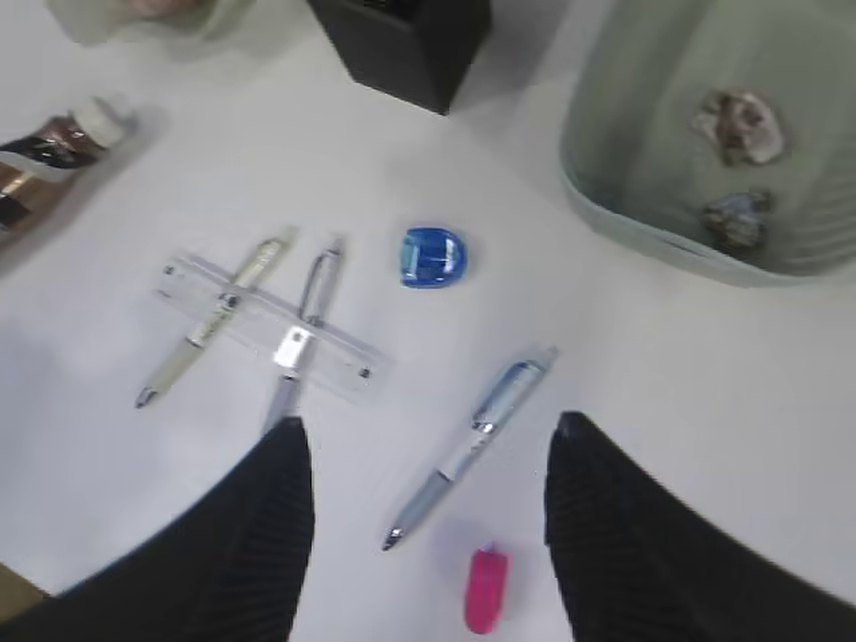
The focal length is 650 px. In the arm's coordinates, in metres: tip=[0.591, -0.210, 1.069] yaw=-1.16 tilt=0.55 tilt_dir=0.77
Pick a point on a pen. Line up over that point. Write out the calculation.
Pen: at (524, 375)
Where the gripper would land: (512, 377)
Gap right in the picture ≈ 0.007 m
Gap up in the picture ≈ 0.001 m
Picture right, in the arm's axes = (cos(yaw), sin(yaw)) = (cos(-1.16), sin(-1.16)) = (0.399, -0.917)
Picture up, in the arm's axes = (-sin(yaw), cos(yaw)) = (0.917, 0.399)
Move = gap right × picture right + gap up × picture up = 0.007 × (0.399, -0.917) + 0.001 × (0.917, 0.399) = (0.004, -0.006) m
Target = tip + move = (0.591, -0.210) + (0.004, -0.006) = (0.595, -0.216) m
Length of the move = √(0.004² + (-0.006)²) = 0.007 m
Lined up before moving (within 0.02 m)? 0.007 < 0.02, so yes
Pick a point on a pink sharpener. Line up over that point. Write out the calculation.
Pink sharpener: at (488, 569)
Where the gripper would land: (512, 377)
Gap right in the picture ≈ -0.013 m
Gap up in the picture ≈ -0.100 m
Picture right, in the arm's axes = (cos(yaw), sin(yaw)) = (cos(-1.16), sin(-1.16)) = (0.399, -0.917)
Picture up, in the arm's axes = (-sin(yaw), cos(yaw)) = (0.917, 0.399)
Move = gap right × picture right + gap up × picture up = -0.013 × (0.399, -0.917) + (-0.100) × (0.917, 0.399) = (-0.097, -0.028) m
Target = tip + move = (0.591, -0.210) + (-0.097, -0.028) = (0.494, -0.238) m
Length of the move = √((-0.097)² + (-0.028)²) = 0.101 m
Lined up before moving (within 0.02 m)? 0.101 ≥ 0.02, so no
